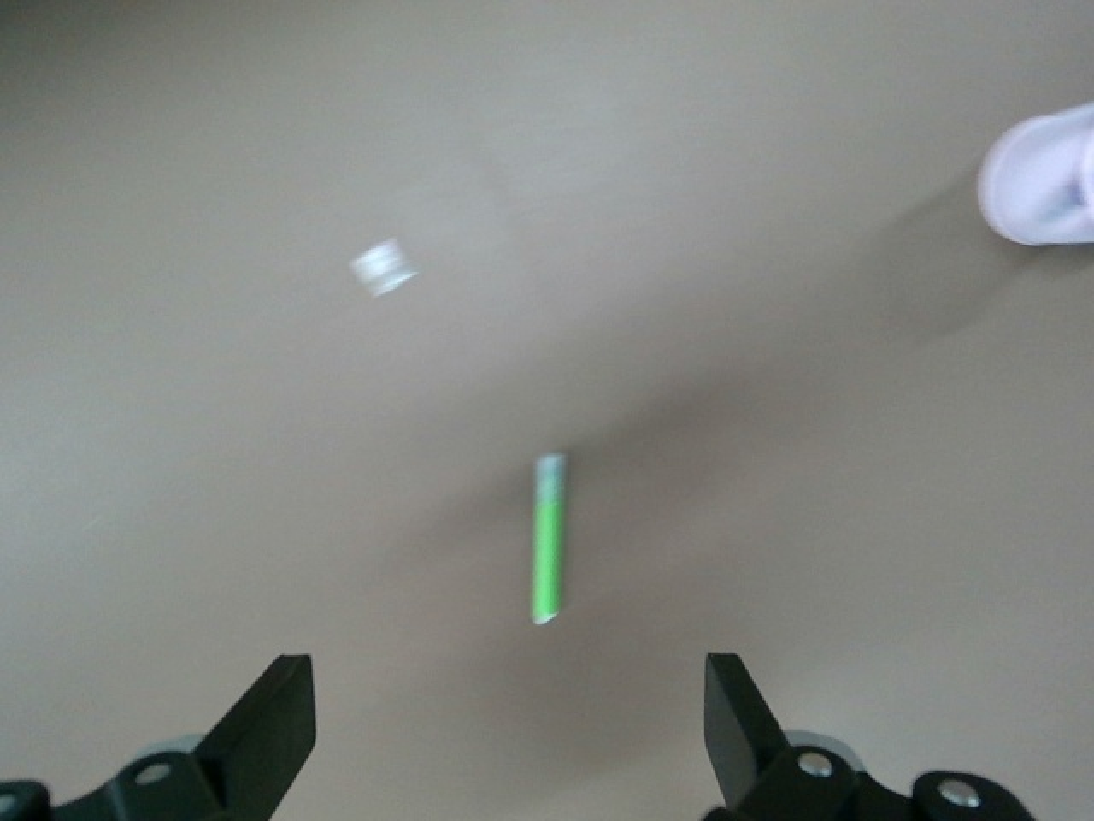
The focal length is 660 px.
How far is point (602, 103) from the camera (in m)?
0.435
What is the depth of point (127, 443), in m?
0.493
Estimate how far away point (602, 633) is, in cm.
52.7
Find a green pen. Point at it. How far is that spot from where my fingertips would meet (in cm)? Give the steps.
Where the fingertips would meet: at (510, 668), depth ≈ 16.4 cm
Green pen: at (549, 529), depth ≈ 50.0 cm
Ahead = object depth − fingertip depth = 50.0 − 16.4 = 33.6 cm
Right of the fingertips ≈ 0.8 cm
Down from the fingertips ≈ 2.2 cm
Straight-line distance = √(ahead² + right² + down²) = √(33.6² + 0.8² + 2.2²) = 33.7 cm
